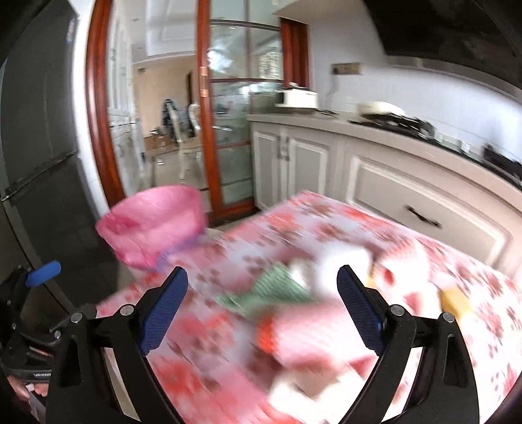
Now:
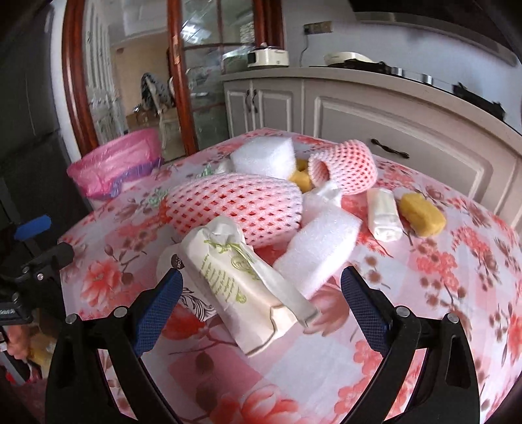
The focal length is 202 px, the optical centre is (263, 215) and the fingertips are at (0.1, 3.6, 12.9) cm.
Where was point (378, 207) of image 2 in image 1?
[423, 306]
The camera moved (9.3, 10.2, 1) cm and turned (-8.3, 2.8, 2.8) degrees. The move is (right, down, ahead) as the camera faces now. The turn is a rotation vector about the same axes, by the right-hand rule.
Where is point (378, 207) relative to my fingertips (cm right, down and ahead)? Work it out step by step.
Same point in image 1: (423, 306)
Lens distortion: too large to triangulate
Depth ≈ 21.5 cm
Right of the camera ≈ 13.9 cm
Down from the camera ≈ -0.9 cm
Offset = (right, down, depth) - fingertips = (13.9, -0.9, 21.5) - (0.1, 3.6, 12.9) = (13.8, -4.5, 8.6) cm
Is that point where the fingertips would close? no
